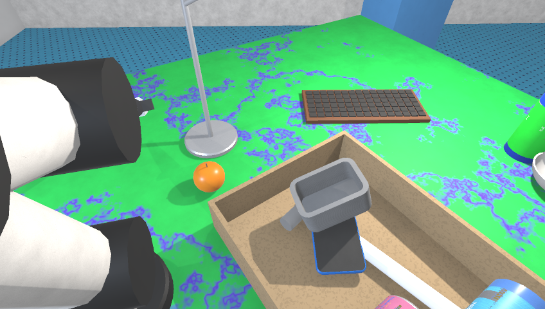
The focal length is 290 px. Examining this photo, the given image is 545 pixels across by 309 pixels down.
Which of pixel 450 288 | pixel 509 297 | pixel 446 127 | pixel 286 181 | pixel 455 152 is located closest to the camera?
pixel 509 297

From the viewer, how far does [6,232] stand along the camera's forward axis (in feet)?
0.58

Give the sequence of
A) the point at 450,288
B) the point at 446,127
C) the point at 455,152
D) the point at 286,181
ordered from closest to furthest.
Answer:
1. the point at 450,288
2. the point at 286,181
3. the point at 455,152
4. the point at 446,127

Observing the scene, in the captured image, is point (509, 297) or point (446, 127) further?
point (446, 127)

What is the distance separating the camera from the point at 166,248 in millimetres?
488

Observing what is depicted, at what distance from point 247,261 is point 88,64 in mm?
291

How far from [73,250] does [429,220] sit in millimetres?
490

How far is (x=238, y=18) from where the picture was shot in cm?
268.9

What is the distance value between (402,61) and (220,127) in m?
0.63

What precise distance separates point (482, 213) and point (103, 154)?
2.001ft

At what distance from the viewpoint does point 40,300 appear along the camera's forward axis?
232mm

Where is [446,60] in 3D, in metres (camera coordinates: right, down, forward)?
(0.556, -0.298, 0.935)

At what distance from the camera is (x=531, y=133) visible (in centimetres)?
58.6

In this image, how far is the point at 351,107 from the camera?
737 mm

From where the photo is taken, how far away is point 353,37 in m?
1.05

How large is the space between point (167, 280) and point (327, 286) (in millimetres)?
235

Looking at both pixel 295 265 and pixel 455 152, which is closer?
pixel 295 265

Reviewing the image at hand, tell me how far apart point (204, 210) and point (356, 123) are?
1.352ft

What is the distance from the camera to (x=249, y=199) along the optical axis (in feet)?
1.70

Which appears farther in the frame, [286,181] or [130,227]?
[286,181]

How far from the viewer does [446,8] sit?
177.4cm

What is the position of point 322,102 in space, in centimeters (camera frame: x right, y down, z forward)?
(12.8, -13.5, 75.4)

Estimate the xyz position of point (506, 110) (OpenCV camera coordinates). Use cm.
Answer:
(59.9, -11.3, 75.3)
